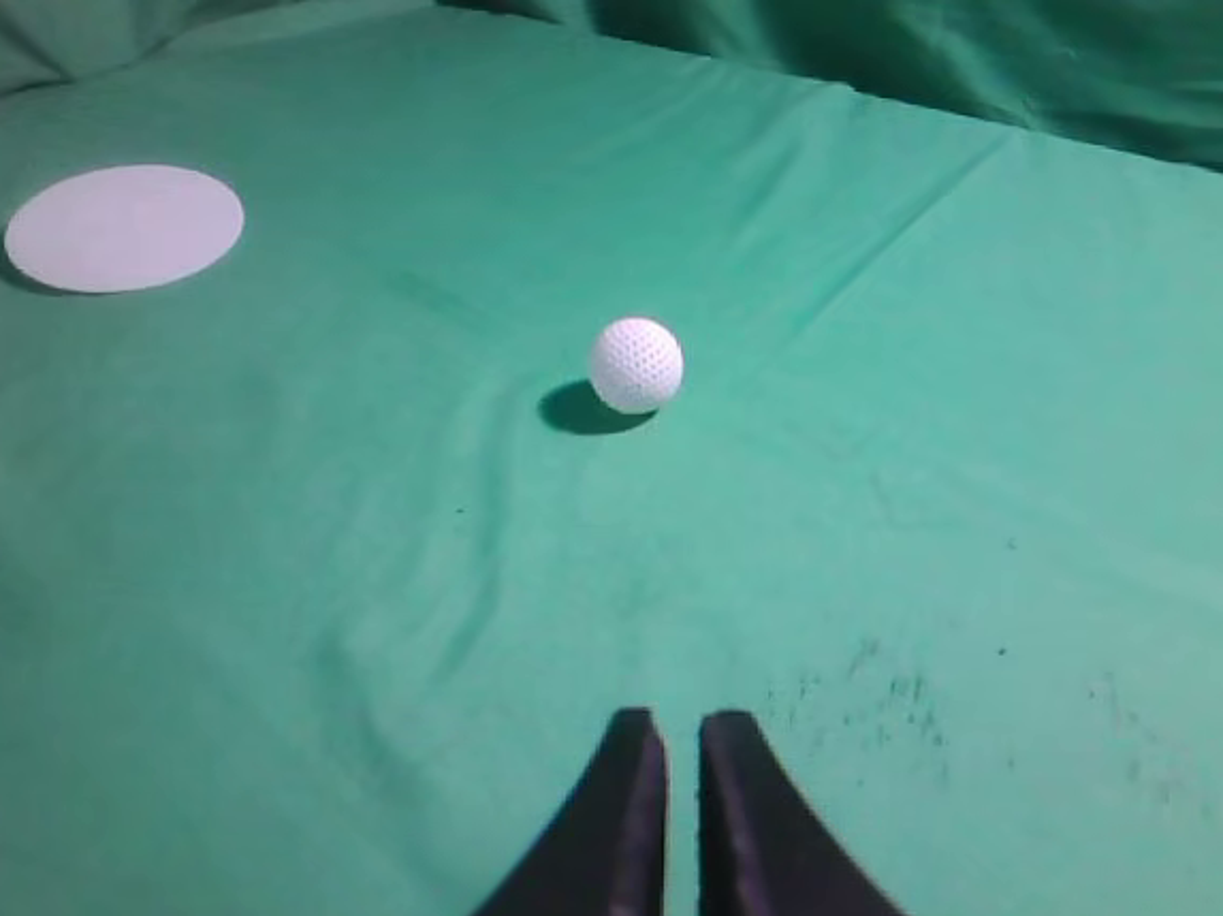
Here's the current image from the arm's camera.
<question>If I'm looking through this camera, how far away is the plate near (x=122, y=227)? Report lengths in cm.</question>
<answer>57 cm</answer>
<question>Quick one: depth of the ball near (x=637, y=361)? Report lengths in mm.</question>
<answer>427 mm</answer>
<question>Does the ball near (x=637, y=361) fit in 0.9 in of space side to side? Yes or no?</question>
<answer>No</answer>
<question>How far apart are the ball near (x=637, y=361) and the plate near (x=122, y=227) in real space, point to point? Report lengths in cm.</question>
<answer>33 cm</answer>
